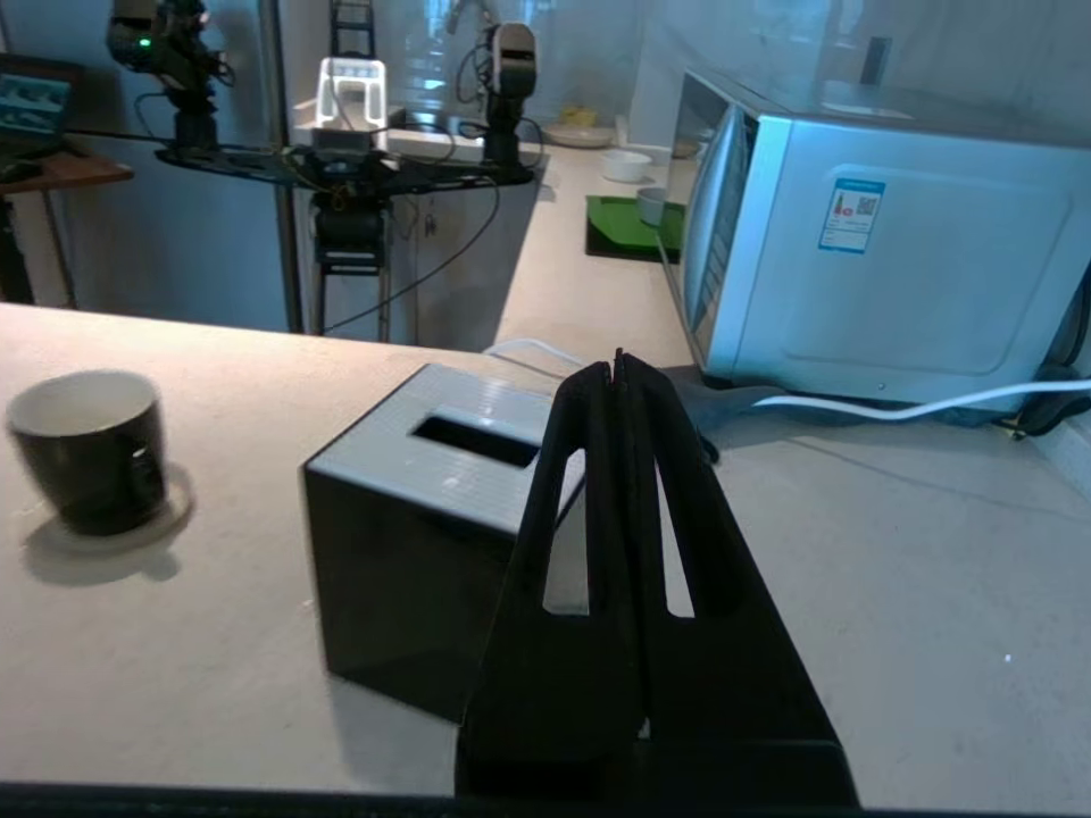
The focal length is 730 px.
What's the biggest dimension of the cup at (92, 449)? In cm, please. Digits only. Answer: 12.1
